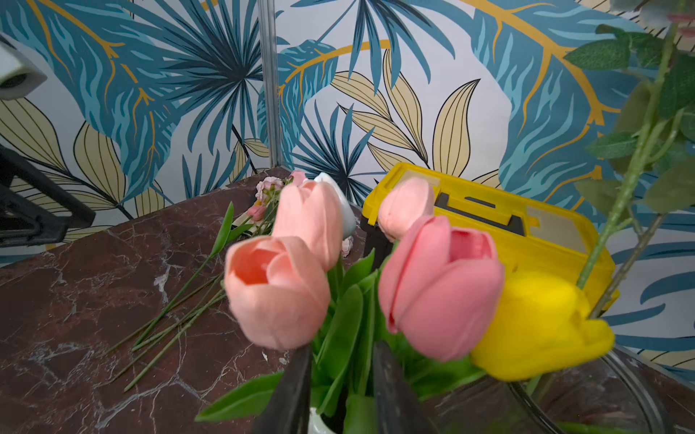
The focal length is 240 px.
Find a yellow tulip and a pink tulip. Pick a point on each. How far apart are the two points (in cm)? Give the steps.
Yellow tulip: at (541, 336), depth ≈ 8.1 cm
Pink tulip: at (442, 275), depth ≈ 7.3 cm
Offset across the image ≈ 4.2 cm
Depth offset = 8.1 - 7.3 = 0.8 cm
Distance = √(offset across the image² + depth offset²) = √(4.2² + 0.8²) = 4.3 cm
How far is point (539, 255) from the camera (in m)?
0.34
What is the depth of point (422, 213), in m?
0.14
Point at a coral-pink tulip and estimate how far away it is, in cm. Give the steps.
Location: (409, 202)
Edges: (379, 227), (431, 187)
Apparent size = √((431 - 379)² + (227 - 187)²) = 66 px
Physical size ≈ 3.9 cm
Depth = focal length · physical size / apparent size = 240 · 3.9 / 66 = 14.2 cm
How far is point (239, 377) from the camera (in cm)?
34.0
